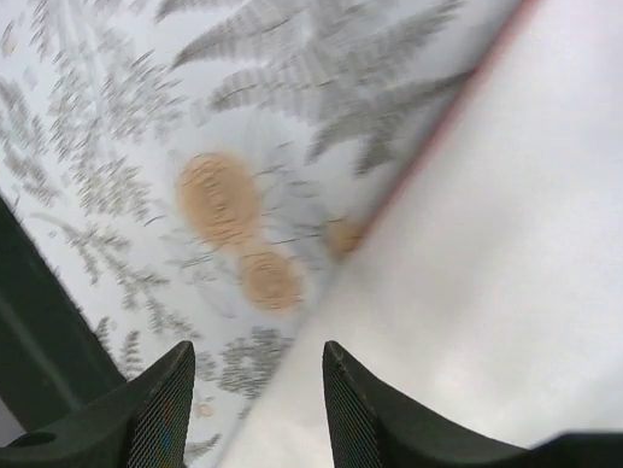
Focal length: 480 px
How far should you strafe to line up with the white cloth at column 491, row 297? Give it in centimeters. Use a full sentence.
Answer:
The arm's lateral step to align the jaws with the white cloth at column 491, row 297 is 8.5 cm right.
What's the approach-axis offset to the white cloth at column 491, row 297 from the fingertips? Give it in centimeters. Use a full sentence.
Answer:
The gripper's remaining advance to be level with the white cloth at column 491, row 297 is 2.8 cm.
